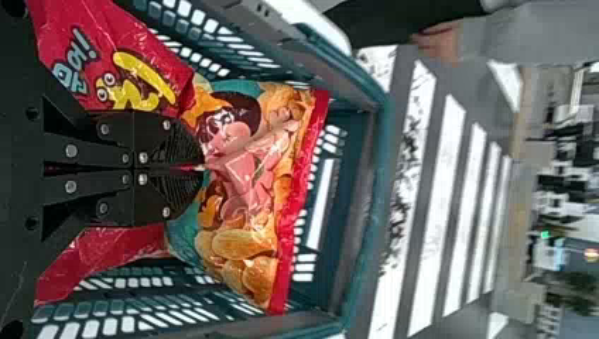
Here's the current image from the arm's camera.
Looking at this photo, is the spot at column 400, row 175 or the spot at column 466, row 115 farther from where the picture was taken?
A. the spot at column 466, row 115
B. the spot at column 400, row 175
A
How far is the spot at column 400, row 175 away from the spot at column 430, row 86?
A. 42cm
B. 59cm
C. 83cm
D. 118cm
C
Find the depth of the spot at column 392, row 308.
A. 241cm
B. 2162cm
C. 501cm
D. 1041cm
A
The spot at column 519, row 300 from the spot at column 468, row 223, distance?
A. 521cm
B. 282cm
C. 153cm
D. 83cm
B
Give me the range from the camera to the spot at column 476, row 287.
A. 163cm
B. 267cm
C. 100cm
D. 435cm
D
